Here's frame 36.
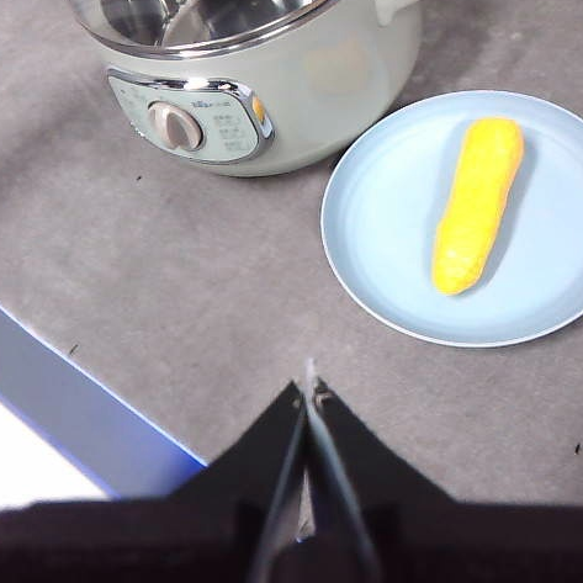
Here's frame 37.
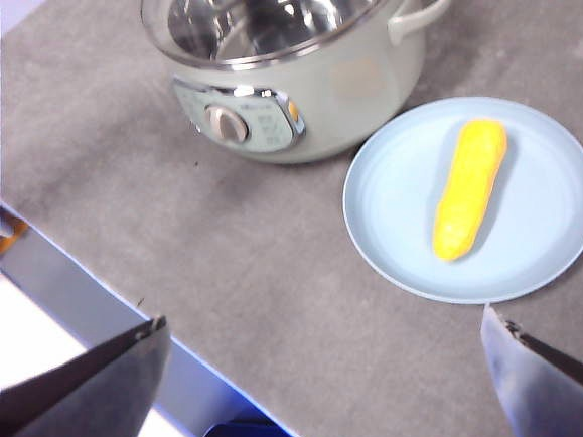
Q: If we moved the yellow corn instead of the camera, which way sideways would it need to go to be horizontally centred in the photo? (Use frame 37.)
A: left
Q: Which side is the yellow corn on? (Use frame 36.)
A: right
